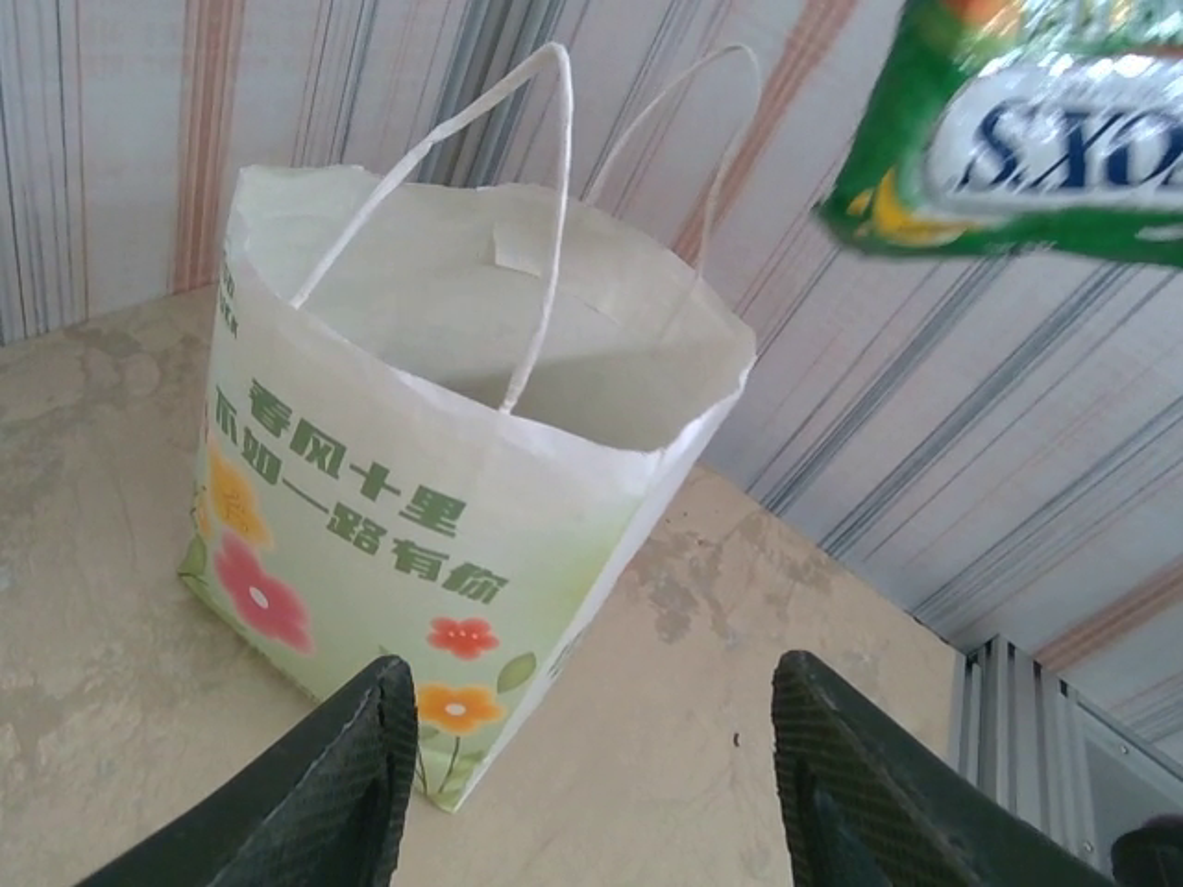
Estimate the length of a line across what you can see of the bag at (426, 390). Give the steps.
True size ≈ 26.9 cm
Edges: (239, 630), (574, 202)
Size in pixels = sqrt((574 - 239)^2 + (630 - 202)^2) = 544 px
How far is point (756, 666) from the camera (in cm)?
55.0
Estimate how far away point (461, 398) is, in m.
0.213
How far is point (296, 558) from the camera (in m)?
0.285
